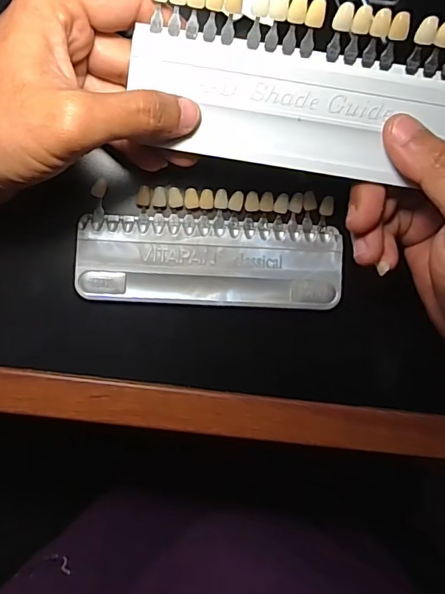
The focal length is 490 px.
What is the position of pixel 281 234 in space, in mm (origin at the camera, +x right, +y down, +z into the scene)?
(33, -37, 283)

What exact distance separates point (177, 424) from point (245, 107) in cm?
17.8

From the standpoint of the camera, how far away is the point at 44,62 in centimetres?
18.1

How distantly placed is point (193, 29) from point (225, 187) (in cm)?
9.1

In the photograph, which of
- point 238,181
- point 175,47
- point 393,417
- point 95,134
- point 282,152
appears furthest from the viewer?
point 393,417

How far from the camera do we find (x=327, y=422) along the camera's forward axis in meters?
0.302

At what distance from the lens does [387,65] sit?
0.214 metres

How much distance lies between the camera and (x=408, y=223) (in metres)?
0.273

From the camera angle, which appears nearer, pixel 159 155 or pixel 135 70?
pixel 135 70

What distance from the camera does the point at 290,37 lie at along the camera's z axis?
0.207m

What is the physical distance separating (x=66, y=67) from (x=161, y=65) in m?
0.043

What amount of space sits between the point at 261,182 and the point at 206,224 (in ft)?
0.130

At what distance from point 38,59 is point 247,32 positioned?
0.092 metres

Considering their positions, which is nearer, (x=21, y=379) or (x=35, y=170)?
(x=35, y=170)

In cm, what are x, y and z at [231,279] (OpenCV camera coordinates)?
(0.5, -1.1, 28.5)

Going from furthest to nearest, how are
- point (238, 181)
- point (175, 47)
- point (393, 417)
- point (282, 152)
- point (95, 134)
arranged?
point (393, 417) > point (238, 181) > point (282, 152) > point (175, 47) > point (95, 134)

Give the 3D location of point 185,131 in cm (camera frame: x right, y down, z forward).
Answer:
(-1.7, -7.6, 21.5)

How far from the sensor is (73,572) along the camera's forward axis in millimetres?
313

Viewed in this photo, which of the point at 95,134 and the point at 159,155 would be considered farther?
the point at 159,155

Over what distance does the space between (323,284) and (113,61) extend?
16.7cm

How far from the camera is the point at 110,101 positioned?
0.180 meters

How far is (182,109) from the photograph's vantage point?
0.682 feet

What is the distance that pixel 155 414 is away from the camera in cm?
29.0
